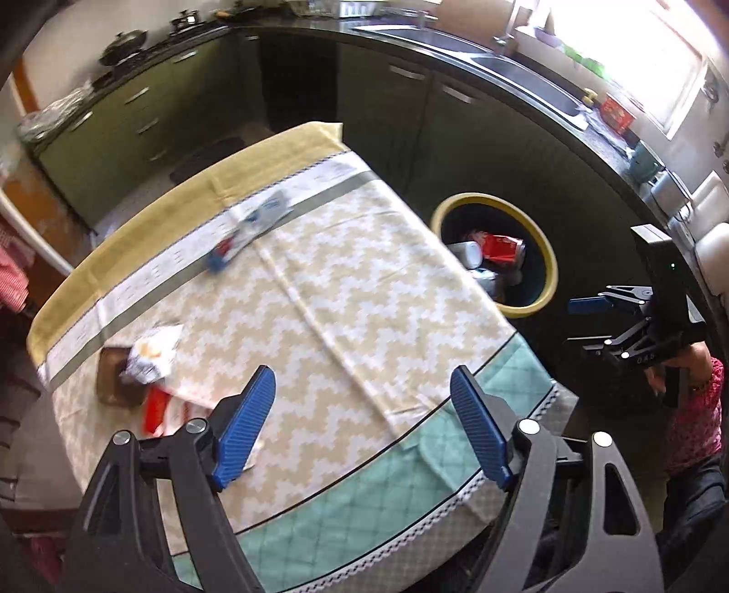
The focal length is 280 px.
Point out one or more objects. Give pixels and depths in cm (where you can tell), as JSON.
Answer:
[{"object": "window", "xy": [638, 59]}, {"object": "chevron tablecloth", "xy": [328, 292], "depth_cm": 29.5}, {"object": "sink", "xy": [524, 78]}, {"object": "packet", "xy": [260, 219], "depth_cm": 30.2}]

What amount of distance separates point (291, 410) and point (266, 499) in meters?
0.096

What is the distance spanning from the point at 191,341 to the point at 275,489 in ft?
0.573

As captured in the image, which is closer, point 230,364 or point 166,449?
point 166,449

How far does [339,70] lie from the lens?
74.9 cm

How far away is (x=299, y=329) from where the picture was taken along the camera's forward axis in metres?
0.276

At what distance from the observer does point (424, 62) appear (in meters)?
0.534

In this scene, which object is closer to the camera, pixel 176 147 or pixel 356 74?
pixel 356 74

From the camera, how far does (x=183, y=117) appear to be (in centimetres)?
112.1

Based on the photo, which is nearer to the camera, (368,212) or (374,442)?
(374,442)

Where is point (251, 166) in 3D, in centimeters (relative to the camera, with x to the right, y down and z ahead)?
(-15.9, -19.1, 35.2)

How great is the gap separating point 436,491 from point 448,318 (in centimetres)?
18.1

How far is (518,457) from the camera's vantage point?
0.063m

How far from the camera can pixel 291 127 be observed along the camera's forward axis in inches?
48.65

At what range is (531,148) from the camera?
1.681 feet

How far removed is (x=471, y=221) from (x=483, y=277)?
0.112m

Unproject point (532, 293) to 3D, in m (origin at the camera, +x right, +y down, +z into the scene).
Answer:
(0.294, -0.009, 0.419)

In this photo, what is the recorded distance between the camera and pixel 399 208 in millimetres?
350
